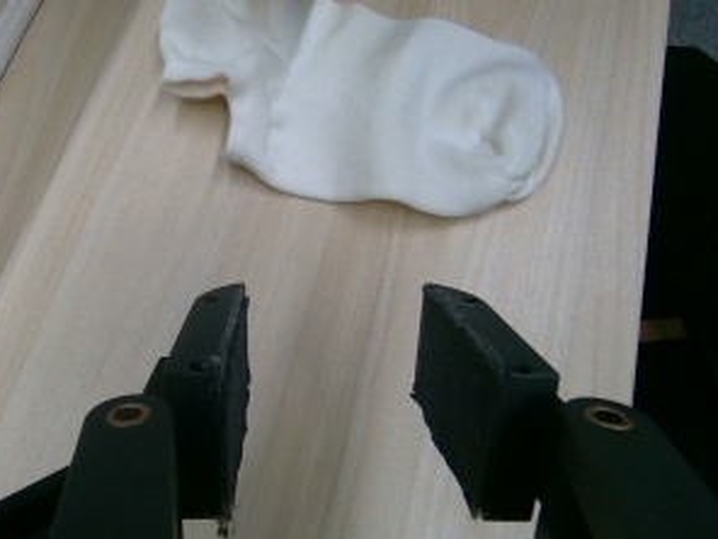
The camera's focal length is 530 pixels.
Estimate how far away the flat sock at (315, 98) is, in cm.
19.2
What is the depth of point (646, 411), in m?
0.260
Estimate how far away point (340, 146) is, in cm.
19.0
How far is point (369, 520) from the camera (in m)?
0.154
